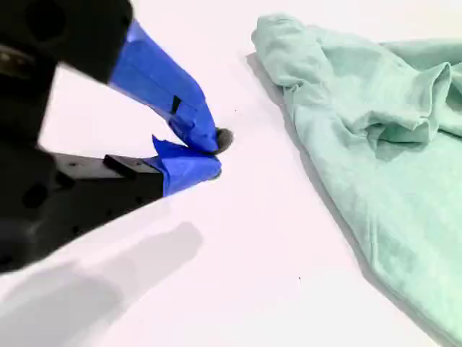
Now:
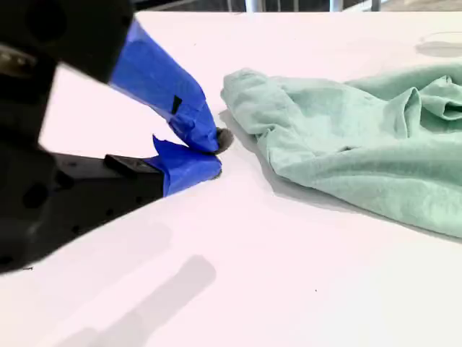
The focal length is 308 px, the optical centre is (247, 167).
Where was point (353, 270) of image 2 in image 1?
[339, 267]
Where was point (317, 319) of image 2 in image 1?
[294, 308]
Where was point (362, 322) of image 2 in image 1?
[334, 319]
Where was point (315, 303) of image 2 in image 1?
[296, 292]
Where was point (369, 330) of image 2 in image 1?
[339, 327]
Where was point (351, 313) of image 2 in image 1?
[327, 308]
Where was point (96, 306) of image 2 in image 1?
[95, 254]
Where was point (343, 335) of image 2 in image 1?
[314, 326]
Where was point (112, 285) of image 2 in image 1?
[112, 236]
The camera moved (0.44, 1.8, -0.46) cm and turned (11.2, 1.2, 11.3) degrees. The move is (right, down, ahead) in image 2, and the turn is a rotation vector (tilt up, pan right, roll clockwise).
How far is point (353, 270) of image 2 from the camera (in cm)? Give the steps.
Same point in image 1: (339, 267)
Lens distortion: too large to triangulate
Estimated depth ~ 13.0 cm
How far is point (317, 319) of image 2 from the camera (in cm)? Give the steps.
Same point in image 1: (294, 308)
Lens distortion: too large to triangulate
Estimated depth ~ 11.5 cm
